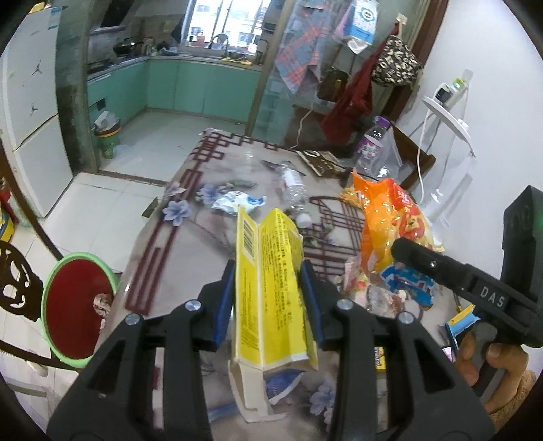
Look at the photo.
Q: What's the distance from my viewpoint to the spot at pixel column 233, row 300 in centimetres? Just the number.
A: 9.3
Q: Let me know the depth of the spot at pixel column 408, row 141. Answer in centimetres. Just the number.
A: 80.6
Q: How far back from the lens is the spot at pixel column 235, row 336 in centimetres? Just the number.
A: 7.7
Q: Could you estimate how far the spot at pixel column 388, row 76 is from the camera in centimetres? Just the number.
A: 67.8
